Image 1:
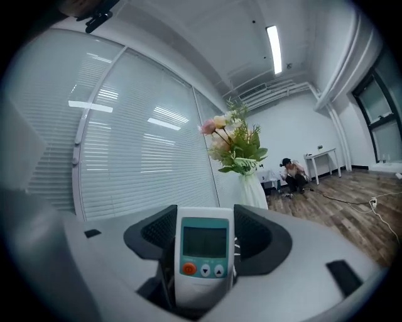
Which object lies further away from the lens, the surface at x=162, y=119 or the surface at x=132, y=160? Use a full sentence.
Of the surface at x=162, y=119 and the surface at x=132, y=160, the more remote from the camera is the surface at x=162, y=119.

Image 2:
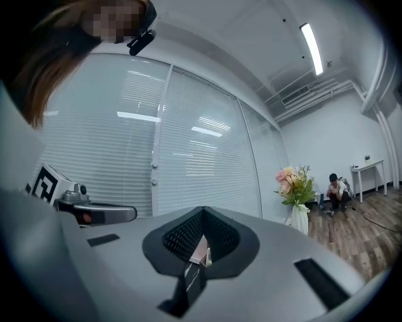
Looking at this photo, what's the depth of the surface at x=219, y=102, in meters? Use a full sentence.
In this image, the depth of the surface at x=219, y=102 is roughly 1.061 m.

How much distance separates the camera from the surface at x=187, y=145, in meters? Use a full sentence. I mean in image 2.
From where the picture was taken, the surface at x=187, y=145 is about 0.692 m away.

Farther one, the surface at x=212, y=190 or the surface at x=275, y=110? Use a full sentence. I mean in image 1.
Checking the surface at x=212, y=190 against the surface at x=275, y=110, the farther from the camera turns out to be the surface at x=275, y=110.

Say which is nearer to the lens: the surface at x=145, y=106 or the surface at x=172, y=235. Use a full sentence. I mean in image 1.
Between the surface at x=145, y=106 and the surface at x=172, y=235, the one more in the foreground is the surface at x=172, y=235.

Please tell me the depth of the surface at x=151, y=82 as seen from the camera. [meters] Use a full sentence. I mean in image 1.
The z-distance from the camera to the surface at x=151, y=82 is 0.699 m.

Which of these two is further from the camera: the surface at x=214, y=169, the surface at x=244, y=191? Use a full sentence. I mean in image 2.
From the camera's viewpoint, the farther of the surface at x=214, y=169 and the surface at x=244, y=191 is the surface at x=244, y=191.

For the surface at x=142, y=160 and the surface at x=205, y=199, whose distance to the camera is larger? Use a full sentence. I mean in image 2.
Of the surface at x=142, y=160 and the surface at x=205, y=199, the one sitting further away is the surface at x=205, y=199.

